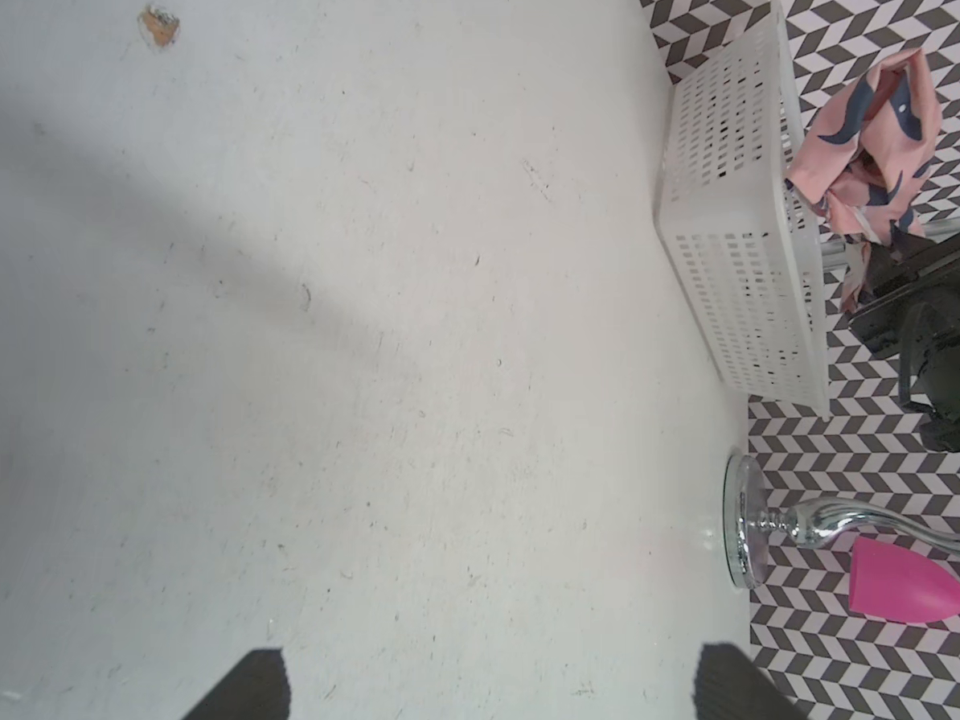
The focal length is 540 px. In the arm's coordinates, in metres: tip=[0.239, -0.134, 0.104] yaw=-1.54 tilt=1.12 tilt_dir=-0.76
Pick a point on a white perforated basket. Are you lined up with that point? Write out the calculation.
White perforated basket: at (739, 229)
Going straight down, the gripper lands at: (178, 585)
Offset right in the picture ≈ 0.399 m
Offset up in the picture ≈ 0.207 m
Picture right, in the arm's axes = (cos(yaw), sin(yaw)) = (cos(-1.54), sin(-1.54)) = (0.031, -1.000)
Picture up, in the arm's axes = (-sin(yaw), cos(yaw)) = (1.000, 0.031)
Move = offset right · picture right + offset up · picture up = 0.399 · (0.031, -1.000) + 0.207 · (1.000, 0.031) = (0.219, -0.393) m
Goal = tip + move = (0.239, -0.134) + (0.219, -0.393) = (0.458, -0.527) m
Distance to move = √(0.219² + (-0.393)²) = 0.450 m
Lined up (within 0.02 m)? 0.450 ≥ 0.02, so no
